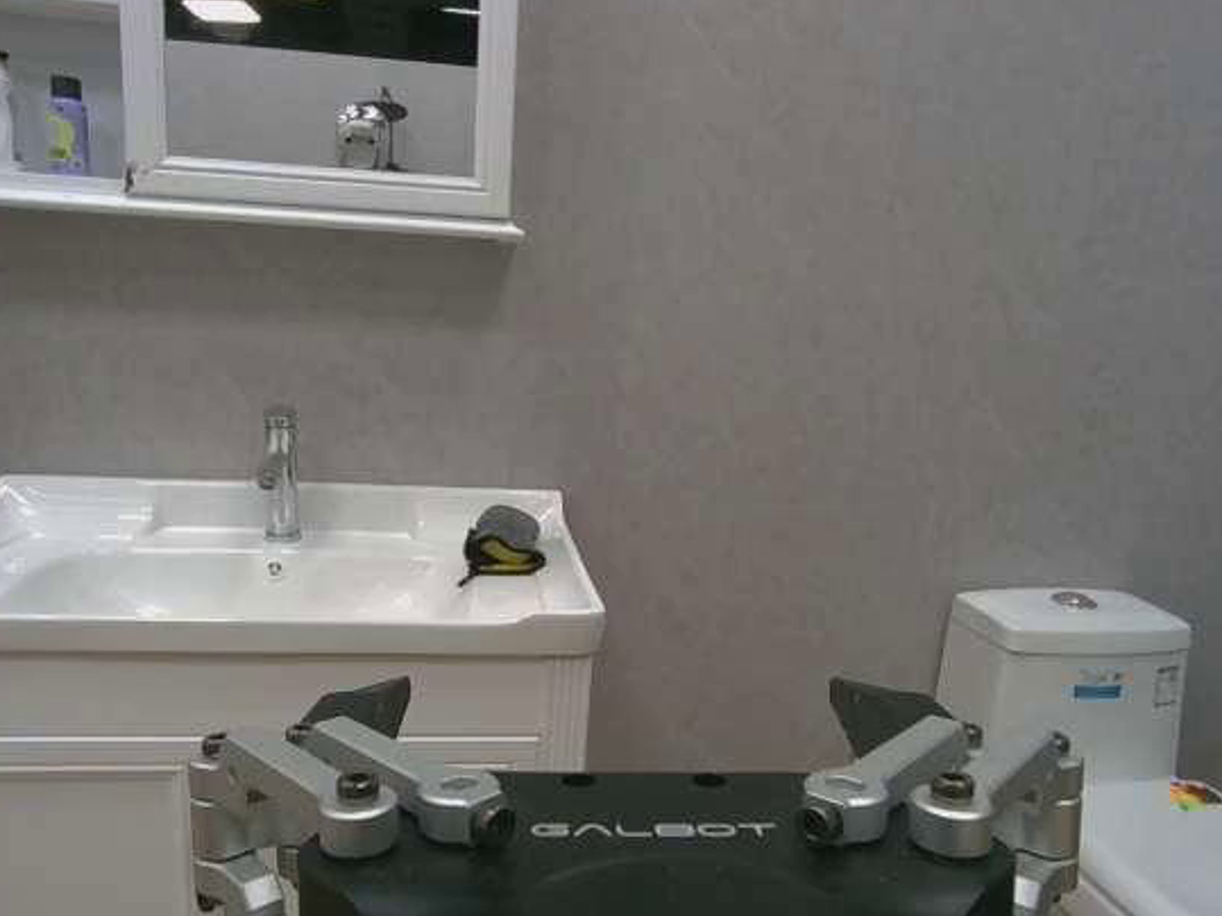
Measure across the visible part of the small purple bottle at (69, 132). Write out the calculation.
Actual size ≈ 12.1 cm
Edge pixels: (69, 75), (69, 173)
Apparent size = 173 − 75 = 98 px
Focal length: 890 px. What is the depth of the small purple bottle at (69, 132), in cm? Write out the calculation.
Depth = focal length × actual size ÷ apparent size = 890 × 12.1 ÷ 98 = 109.9 cm
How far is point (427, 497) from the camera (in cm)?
133.7
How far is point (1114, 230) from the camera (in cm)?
139.8
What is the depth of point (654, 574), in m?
1.431
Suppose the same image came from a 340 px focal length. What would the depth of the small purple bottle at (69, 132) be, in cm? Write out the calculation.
Depth = focal length × actual size ÷ apparent size = 340 × 12.1 ÷ 98 = 42.0 cm
